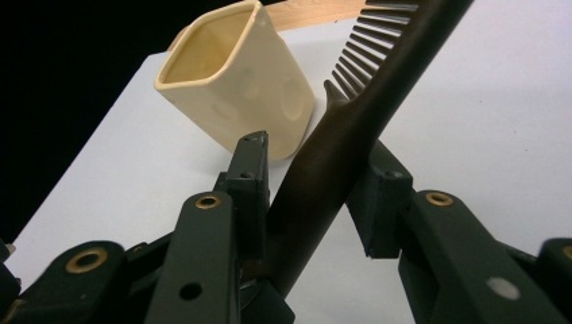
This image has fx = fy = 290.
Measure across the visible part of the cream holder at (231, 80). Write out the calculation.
Real size ≈ 13.1 cm
Opposite edges: (186, 29), (305, 129)
Apparent size = √((305 - 186)² + (129 - 29)²) = 155 px
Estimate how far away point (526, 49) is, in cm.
21.5
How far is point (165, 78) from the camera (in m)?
0.23
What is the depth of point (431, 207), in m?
0.07
